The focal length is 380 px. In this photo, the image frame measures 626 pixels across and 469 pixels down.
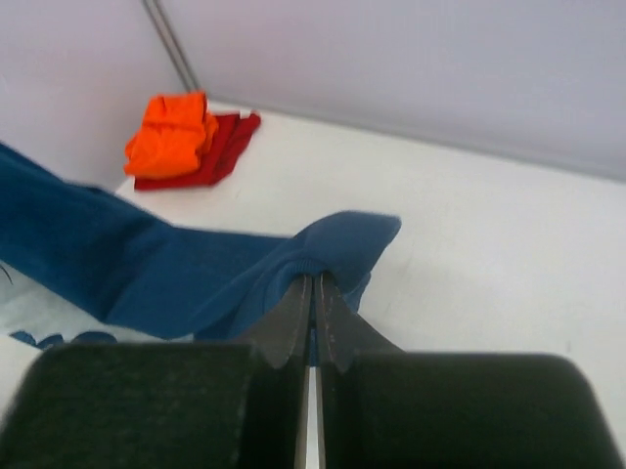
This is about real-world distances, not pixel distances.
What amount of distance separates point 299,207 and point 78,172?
46.4cm

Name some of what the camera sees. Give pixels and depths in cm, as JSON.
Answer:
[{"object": "folded orange t-shirt", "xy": [174, 134], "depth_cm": 71.4}]

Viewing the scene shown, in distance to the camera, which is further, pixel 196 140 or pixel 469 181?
pixel 196 140

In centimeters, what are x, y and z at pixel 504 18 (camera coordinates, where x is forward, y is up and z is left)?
(49.9, 29.3, -25.1)

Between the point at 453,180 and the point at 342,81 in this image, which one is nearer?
the point at 453,180

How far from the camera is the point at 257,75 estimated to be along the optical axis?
2.629 feet

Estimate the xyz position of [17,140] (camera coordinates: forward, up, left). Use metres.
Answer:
(0.646, 0.170, 0.508)

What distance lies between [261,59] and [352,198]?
1.174 feet

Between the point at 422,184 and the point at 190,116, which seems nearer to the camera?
the point at 422,184

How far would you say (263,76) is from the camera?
794 mm

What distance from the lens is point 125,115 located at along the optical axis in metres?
0.810

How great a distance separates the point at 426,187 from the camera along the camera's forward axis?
0.628m

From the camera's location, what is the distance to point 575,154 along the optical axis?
593 millimetres

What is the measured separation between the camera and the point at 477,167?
631 mm

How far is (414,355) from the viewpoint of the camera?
3.4 centimetres

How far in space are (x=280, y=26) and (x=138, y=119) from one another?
0.383 meters

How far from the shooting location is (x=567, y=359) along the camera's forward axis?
43.7 centimetres

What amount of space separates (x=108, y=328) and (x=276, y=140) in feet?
1.935
